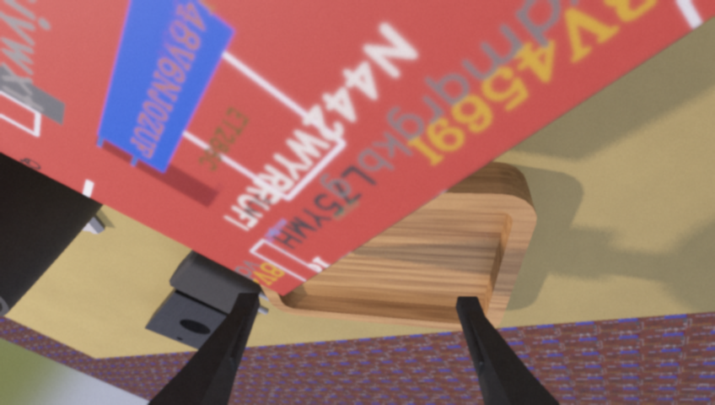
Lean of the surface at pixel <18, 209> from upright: 2°
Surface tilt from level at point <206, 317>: 0°
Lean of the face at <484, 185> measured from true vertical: 0°
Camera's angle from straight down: 46°
